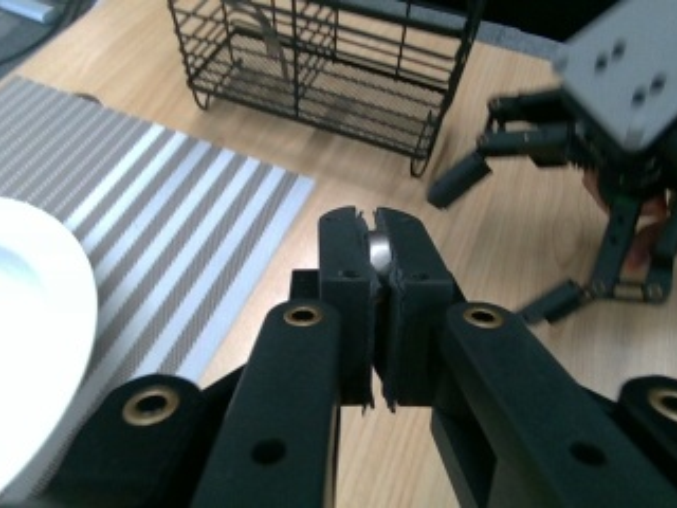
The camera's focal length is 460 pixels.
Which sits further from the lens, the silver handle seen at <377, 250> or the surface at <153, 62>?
surface at <153, 62>

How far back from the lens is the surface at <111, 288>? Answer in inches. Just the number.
11.9

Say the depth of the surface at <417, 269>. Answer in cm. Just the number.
8.6

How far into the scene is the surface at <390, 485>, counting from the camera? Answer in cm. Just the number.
24.6

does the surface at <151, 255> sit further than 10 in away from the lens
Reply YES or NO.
YES

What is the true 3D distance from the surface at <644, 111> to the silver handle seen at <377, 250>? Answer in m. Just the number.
0.136

